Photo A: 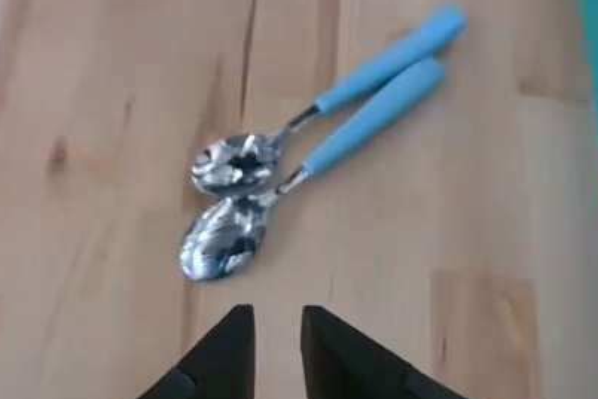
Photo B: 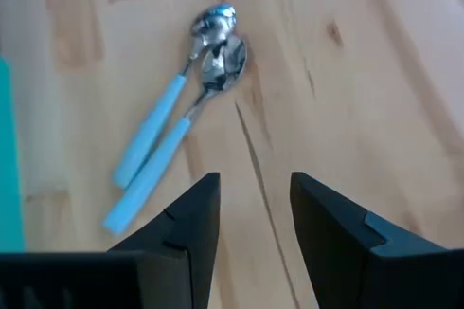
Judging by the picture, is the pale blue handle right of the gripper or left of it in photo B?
left
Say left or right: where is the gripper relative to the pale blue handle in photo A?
left
